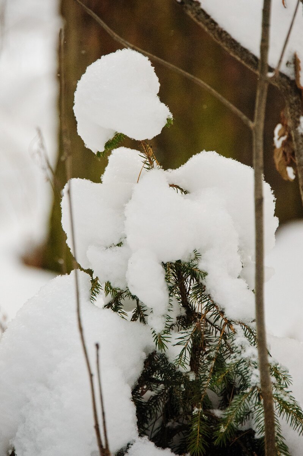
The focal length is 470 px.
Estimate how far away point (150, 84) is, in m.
0.572
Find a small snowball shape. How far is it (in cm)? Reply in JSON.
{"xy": [119, 100], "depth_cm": 55.8}
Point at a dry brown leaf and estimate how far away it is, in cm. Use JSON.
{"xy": [284, 151], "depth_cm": 74.0}
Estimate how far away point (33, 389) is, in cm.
59.0
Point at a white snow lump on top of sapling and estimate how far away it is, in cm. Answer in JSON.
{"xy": [171, 227], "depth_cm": 56.3}
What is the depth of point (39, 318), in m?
0.630
